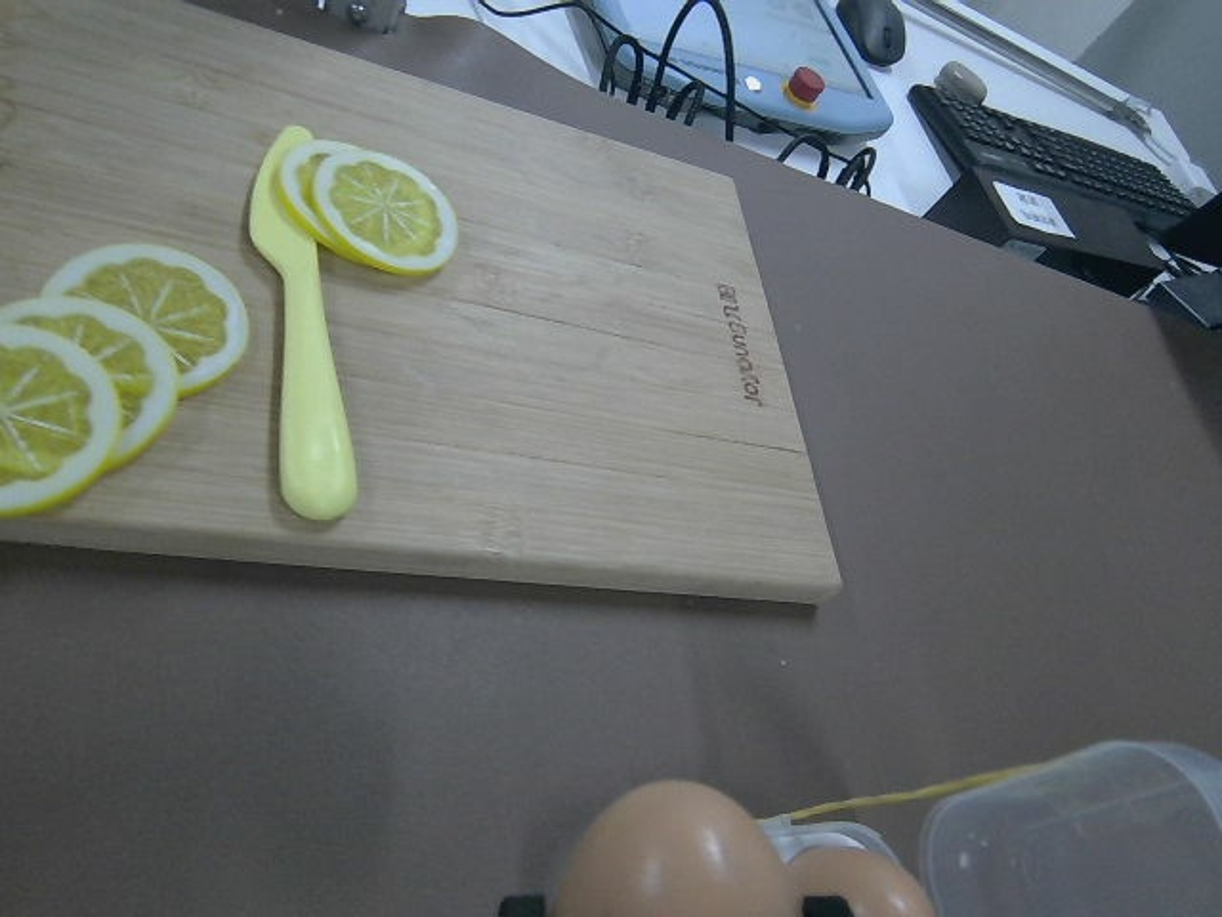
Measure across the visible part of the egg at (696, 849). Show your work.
Actual span ~ 3.8 cm
Edges: (575, 849), (774, 849)
Apparent span = 774 - 575 = 199 px
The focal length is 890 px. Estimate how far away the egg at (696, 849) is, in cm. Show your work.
Distance from the camera = focal length * actual span / apparent span = 890 * 3.8 / 199 = 17.0 cm
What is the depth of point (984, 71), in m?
1.10
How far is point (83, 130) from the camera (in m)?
0.30
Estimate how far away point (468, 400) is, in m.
0.32
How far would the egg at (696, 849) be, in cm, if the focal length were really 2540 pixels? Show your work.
Distance from the camera = focal length * actual span / apparent span = 2540 * 3.8 / 199 = 48.5 cm
